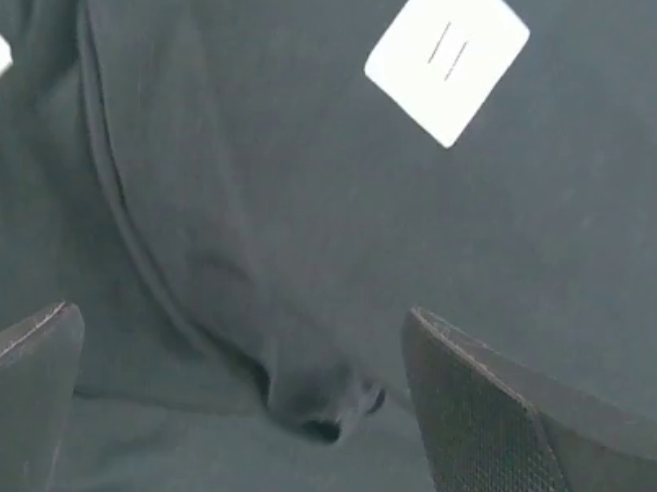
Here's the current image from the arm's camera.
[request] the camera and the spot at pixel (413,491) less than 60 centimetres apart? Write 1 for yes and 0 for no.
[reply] 1
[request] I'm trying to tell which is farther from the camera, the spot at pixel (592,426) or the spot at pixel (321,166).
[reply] the spot at pixel (321,166)
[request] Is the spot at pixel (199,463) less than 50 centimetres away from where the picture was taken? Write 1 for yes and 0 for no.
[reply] 1
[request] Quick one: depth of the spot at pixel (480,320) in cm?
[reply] 28.2 centimetres
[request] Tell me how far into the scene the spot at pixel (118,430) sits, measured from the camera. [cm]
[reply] 22.4 centimetres
